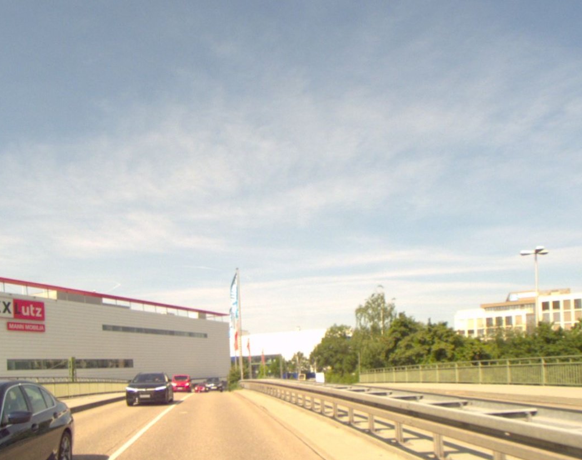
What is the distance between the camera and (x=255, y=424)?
1300 cm

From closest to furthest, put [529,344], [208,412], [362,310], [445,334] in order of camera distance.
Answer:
[208,412]
[445,334]
[529,344]
[362,310]

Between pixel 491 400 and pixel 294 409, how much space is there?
25.7ft

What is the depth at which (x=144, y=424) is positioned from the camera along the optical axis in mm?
13773

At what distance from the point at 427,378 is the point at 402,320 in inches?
314

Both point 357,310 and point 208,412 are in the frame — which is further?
point 357,310

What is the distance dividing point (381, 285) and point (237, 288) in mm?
12971

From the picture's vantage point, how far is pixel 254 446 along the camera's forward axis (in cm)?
924

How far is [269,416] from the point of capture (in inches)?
585

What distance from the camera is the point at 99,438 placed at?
422 inches

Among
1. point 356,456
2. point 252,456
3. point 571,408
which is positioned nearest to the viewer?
point 356,456

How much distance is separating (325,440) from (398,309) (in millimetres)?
36757

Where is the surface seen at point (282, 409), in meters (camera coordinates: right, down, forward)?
(-0.28, 5.74, 15.82)

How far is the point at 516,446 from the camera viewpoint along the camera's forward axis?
470cm

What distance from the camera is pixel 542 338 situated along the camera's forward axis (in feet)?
135

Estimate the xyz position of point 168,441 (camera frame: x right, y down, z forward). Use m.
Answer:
(-2.71, 4.56, 10.24)

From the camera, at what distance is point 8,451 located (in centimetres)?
454

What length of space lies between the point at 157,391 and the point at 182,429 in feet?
28.5

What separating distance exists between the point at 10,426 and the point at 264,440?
6.08 metres

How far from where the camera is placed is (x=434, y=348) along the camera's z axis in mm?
36807

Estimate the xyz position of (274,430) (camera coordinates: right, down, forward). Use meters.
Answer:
(-0.39, 4.82, 11.80)

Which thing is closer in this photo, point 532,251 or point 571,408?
point 571,408

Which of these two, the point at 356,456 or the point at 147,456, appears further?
the point at 147,456
